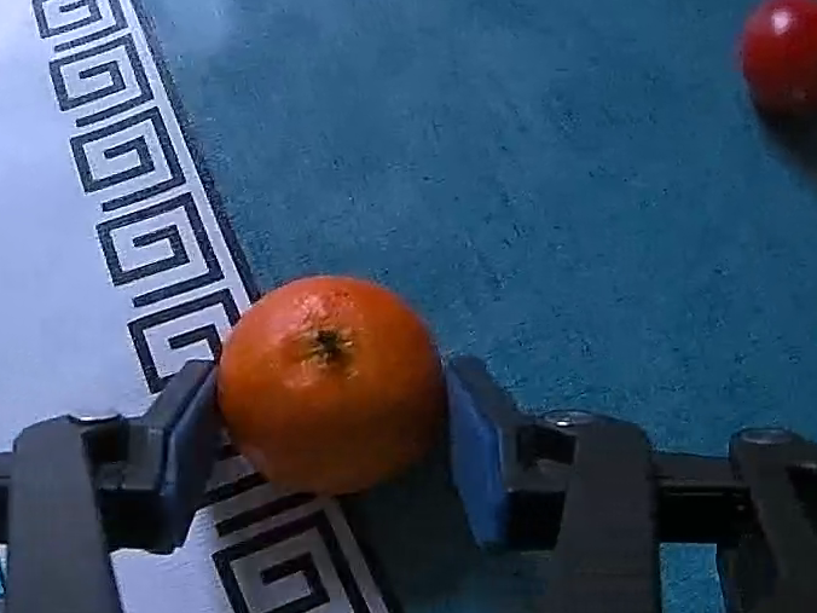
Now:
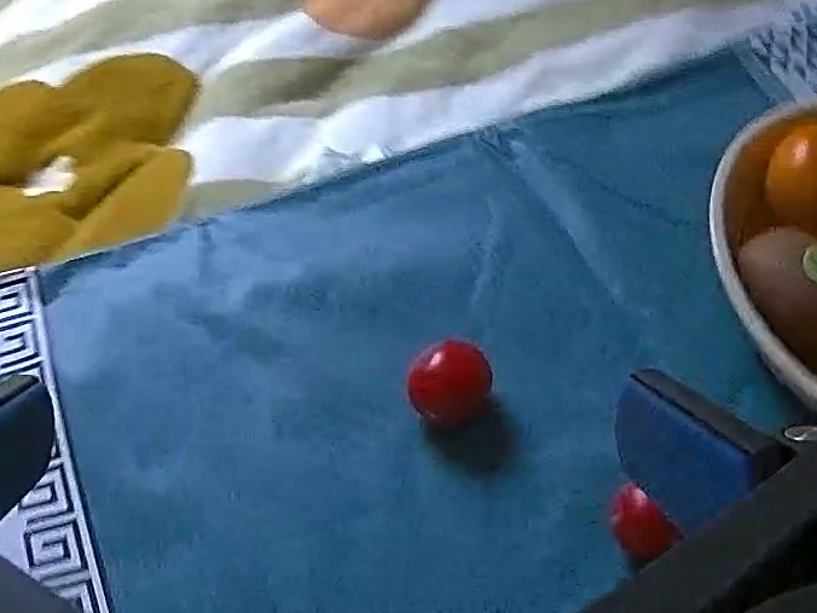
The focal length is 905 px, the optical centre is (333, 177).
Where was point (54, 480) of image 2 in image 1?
[176, 226]
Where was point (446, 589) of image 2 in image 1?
out of view
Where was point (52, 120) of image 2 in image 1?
out of view
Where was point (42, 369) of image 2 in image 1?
[133, 47]
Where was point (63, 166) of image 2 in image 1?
out of view
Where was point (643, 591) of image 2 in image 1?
on the gripper
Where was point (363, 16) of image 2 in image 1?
out of view
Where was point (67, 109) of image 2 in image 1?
out of view
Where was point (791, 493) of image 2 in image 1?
on the gripper
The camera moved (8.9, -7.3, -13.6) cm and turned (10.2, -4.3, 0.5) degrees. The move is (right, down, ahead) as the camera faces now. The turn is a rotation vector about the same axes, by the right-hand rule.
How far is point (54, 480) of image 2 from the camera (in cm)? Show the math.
In image 1: (176, 226)
Lens distortion: too large to triangulate
Depth by eye ≈ 32.4 cm
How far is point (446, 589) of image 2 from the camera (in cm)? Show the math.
In image 1: out of view, so can't triangulate
Depth by eye ≈ 28.8 cm
